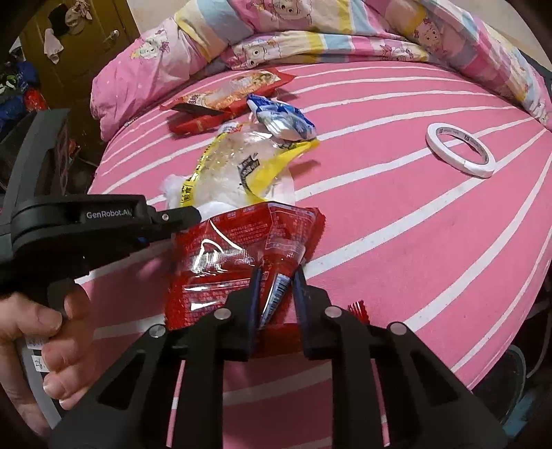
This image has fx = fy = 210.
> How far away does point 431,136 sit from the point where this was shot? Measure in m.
0.183 metres
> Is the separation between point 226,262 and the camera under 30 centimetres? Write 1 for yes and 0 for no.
1
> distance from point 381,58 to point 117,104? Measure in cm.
66.6 centimetres
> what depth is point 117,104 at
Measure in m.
0.356 metres
